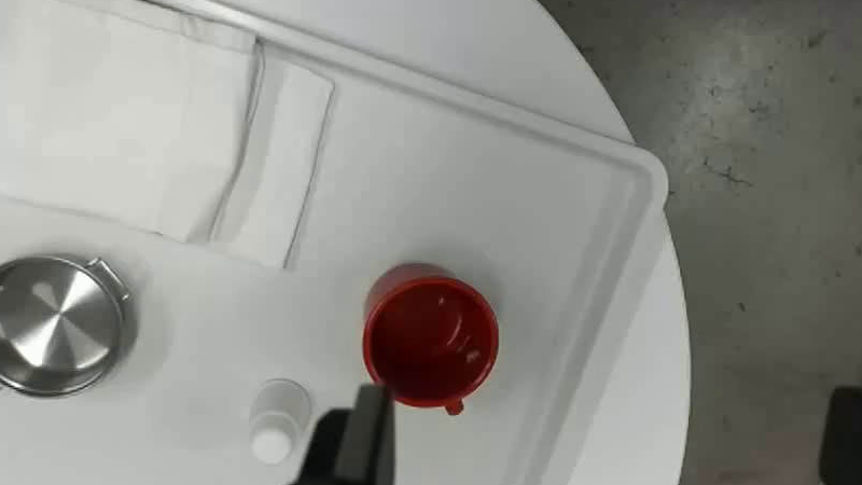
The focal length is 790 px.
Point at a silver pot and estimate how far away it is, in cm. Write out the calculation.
Pixel: (46, 307)
Endpoints: (41, 255), (43, 395)
Span in pixels = sqrt((43 - 41)**2 + (395 - 255)**2) = 140 px
Physical span ~ 9.8 cm
Depth = focal length * physical span / span in pixels = 790 * 9.8 / 140 = 55.3 cm
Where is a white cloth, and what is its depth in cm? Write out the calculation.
Pixel: (123, 81)
Endpoints: (91, 214), (145, 3)
Span in pixels = sqrt((145 - 91)**2 + (214 - 3)**2) = 218 px
Physical span ~ 14.2 cm
Depth = focal length * physical span / span in pixels = 790 * 14.2 / 218 = 51.5 cm
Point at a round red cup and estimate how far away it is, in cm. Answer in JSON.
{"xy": [429, 340], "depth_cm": 59.9}
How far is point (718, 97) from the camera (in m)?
1.395
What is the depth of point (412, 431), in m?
0.622
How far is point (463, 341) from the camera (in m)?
0.583
